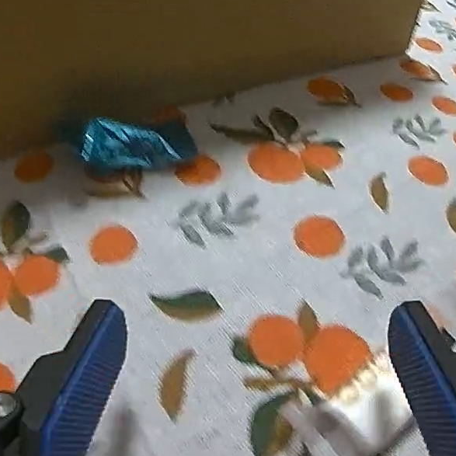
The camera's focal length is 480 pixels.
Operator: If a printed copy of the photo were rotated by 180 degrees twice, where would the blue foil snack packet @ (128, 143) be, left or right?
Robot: Left
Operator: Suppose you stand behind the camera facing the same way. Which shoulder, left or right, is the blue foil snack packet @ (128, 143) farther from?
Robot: Right
